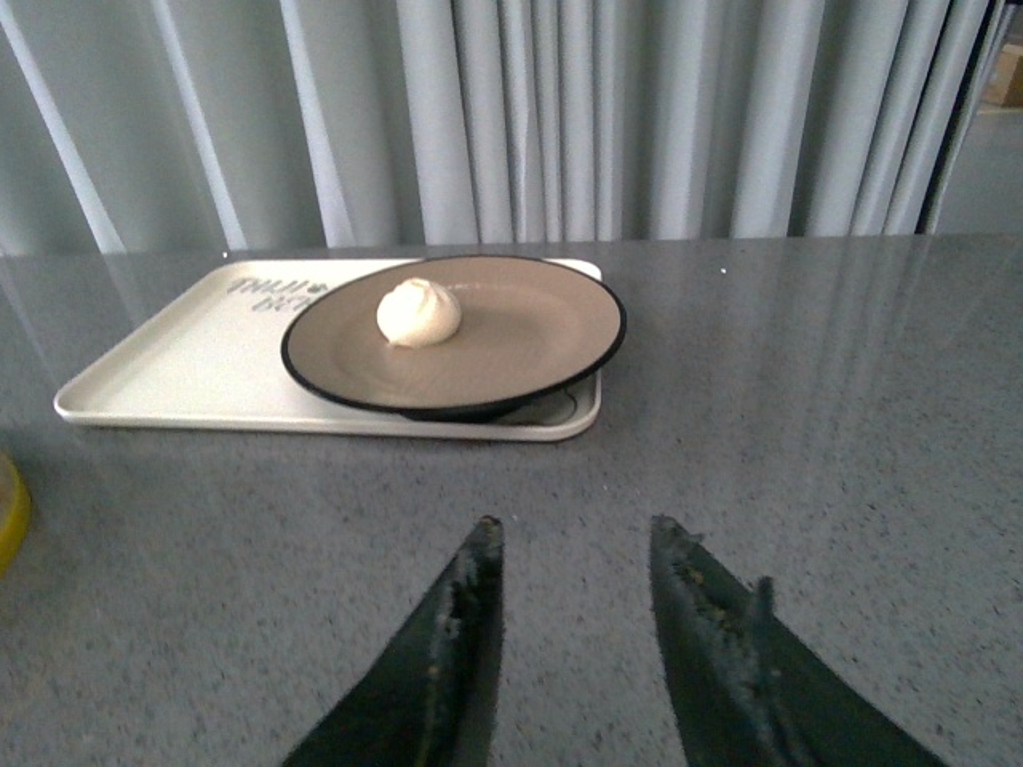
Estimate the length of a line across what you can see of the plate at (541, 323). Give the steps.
Real span ≈ 21.8 cm
Edge pixels: (283, 337), (622, 337)
Span in the image = 622 - 283 = 339 px
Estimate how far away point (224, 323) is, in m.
0.550
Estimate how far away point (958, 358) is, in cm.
44.3
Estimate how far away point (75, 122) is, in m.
0.647
